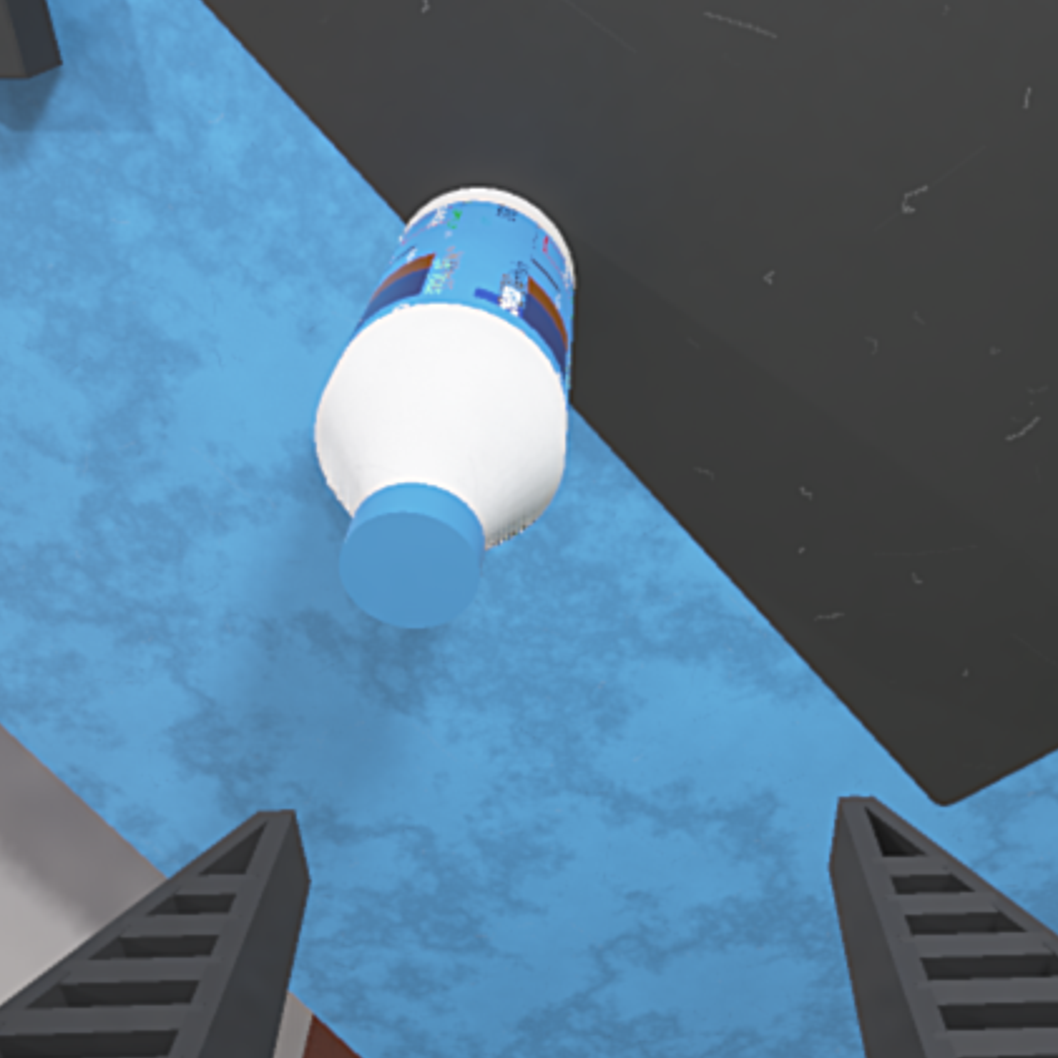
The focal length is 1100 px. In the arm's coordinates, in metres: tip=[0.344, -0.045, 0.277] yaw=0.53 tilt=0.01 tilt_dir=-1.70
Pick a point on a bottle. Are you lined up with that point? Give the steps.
Bottle: pixel (451, 405)
Spot straight below the gripper: (588, 189)
Error right in the image ≈ -0.032 m
Error up in the image ≈ -0.010 m
Image right, in the arm's axes = (cos(yaw), sin(yaw)) = (cos(0.53), sin(0.53)) = (0.863, 0.506)
Image up, in the arm's axes = (-sin(yaw), cos(yaw)) = (-0.506, 0.863)
Move = error right · image right + error up · image up = -0.032 · (0.863, 0.506) + (-0.010) · (-0.506, 0.863) = (-0.023, -0.025) m
New position = tip + move = (0.344, -0.045) + (-0.023, -0.025) = (0.321, -0.070) m
Distance to move = √((-0.023)² + (-0.025)²) = 0.034 m
Lined up (within 0.02 m)? 0.034 ≥ 0.02, so no
